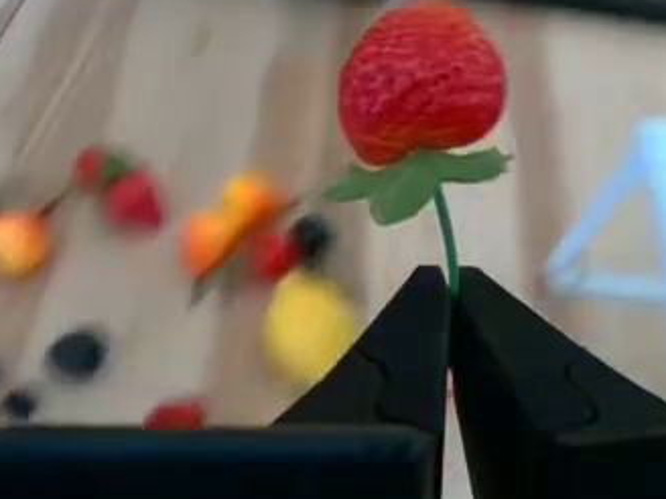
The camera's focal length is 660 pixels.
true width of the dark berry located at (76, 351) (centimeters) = 2.7
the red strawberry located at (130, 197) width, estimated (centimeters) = 2.8
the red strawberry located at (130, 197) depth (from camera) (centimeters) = 35.8
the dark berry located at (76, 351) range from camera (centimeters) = 31.4
